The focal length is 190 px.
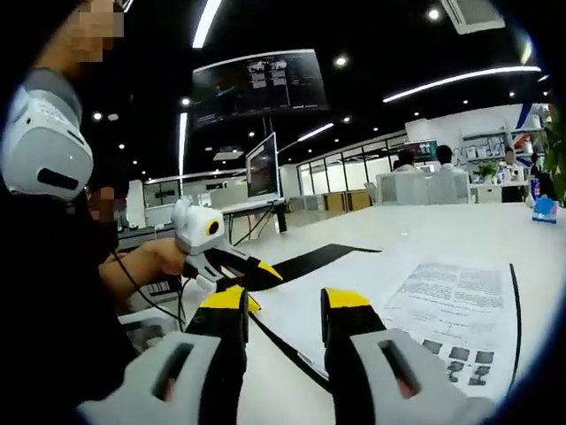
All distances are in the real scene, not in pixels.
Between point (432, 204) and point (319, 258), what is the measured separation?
1.065 m

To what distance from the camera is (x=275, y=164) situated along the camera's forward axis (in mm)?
642

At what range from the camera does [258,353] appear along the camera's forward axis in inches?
6.06

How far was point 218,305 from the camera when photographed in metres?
0.083

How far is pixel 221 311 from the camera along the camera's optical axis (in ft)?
0.256

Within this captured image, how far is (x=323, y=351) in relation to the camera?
0.143 m

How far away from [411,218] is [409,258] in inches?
17.61

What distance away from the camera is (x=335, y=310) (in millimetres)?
75

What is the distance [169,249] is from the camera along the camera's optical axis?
0.259 meters

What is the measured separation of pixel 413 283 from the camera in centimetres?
20.5

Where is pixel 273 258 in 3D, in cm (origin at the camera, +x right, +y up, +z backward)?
(-2.7, -13.1, -47.9)

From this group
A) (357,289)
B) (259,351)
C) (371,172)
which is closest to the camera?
(259,351)

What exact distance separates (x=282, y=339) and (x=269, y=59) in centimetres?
98.9

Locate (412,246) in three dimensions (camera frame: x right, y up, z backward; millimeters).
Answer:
(306, -89, -359)

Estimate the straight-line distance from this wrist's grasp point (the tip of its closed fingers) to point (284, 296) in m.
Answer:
0.174

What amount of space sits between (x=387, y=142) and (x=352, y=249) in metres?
5.530

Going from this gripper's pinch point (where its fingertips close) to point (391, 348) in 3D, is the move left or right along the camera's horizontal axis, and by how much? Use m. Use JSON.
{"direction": "right", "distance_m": 0.025}

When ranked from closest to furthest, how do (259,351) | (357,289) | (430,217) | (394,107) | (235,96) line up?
(259,351)
(357,289)
(430,217)
(235,96)
(394,107)

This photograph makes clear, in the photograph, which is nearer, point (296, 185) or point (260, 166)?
point (260, 166)

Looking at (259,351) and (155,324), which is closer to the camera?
(259,351)

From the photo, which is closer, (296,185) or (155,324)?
(155,324)

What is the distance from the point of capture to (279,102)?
701 mm

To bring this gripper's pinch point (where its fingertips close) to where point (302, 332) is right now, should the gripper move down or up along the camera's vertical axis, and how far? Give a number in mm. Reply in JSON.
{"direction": "down", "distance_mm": 85}

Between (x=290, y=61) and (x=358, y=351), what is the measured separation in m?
0.971

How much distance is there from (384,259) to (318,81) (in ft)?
2.541

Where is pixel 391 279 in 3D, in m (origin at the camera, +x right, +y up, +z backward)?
(0.173, -0.113, -0.248)

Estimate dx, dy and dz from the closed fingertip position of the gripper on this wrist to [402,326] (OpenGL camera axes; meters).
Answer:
(0.112, -0.066, -0.007)
